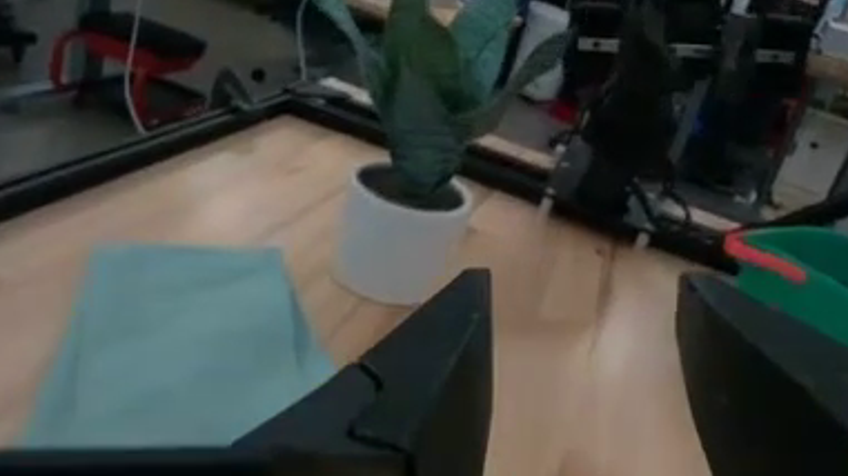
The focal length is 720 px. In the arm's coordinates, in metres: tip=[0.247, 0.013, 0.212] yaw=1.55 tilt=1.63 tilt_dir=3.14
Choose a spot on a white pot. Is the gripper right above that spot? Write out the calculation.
White pot: at (399, 243)
Going straight down, the gripper lands: below the picture
Offset right in the picture ≈ -0.047 m
Offset up in the picture ≈ 0.364 m
Picture right, in the arm's axes = (cos(yaw), sin(yaw)) = (cos(1.55), sin(1.55)) = (0.021, 1.000)
Picture up, in the arm's axes = (-sin(yaw), cos(yaw)) = (-1.000, 0.021)
Move = offset right · picture right + offset up · picture up = -0.047 · (0.021, 1.000) + 0.364 · (-1.000, 0.021) = (-0.365, -0.039) m
Target = tip + move = (0.247, 0.013) + (-0.365, -0.039) = (-0.118, -0.026) m
Length of the move = √((-0.365)² + (-0.039)²) = 0.367 m
Lined up (within 0.02 m)? 0.367 ≥ 0.02, so no
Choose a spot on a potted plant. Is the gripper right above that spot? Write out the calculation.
Potted plant: at (430, 67)
Going straight down, the gripper lands: below the picture
Offset right in the picture ≈ -0.061 m
Offset up in the picture ≈ 0.354 m
Picture right, in the arm's axes = (cos(yaw), sin(yaw)) = (cos(1.55), sin(1.55)) = (0.021, 1.000)
Picture up, in the arm's axes = (-sin(yaw), cos(yaw)) = (-1.000, 0.021)
Move = offset right · picture right + offset up · picture up = -0.061 · (0.021, 1.000) + 0.354 · (-1.000, 0.021) = (-0.355, -0.054) m
Target = tip + move = (0.247, 0.013) + (-0.355, -0.054) = (-0.108, -0.041) m
Length of the move = √((-0.355)² + (-0.054)²) = 0.359 m
Lined up (within 0.02 m)? 0.359 ≥ 0.02, so no
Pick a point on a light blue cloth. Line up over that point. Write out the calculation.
Light blue cloth: at (192, 354)
Going straight down, the gripper lands: below the picture
Offset right in the picture ≈ -0.129 m
Offset up in the picture ≈ 0.244 m
Picture right, in the arm's axes = (cos(yaw), sin(yaw)) = (cos(1.55), sin(1.55)) = (0.021, 1.000)
Picture up, in the arm's axes = (-sin(yaw), cos(yaw)) = (-1.000, 0.021)
Move = offset right · picture right + offset up · picture up = -0.129 · (0.021, 1.000) + 0.244 · (-1.000, 0.021) = (-0.247, -0.124) m
Target = tip + move = (0.247, 0.013) + (-0.247, -0.124) = (0.000, -0.111) m
Length of the move = √((-0.247)² + (-0.124)²) = 0.276 m
Lined up before the move (within 0.02 m)? 0.276 ≥ 0.02, so no
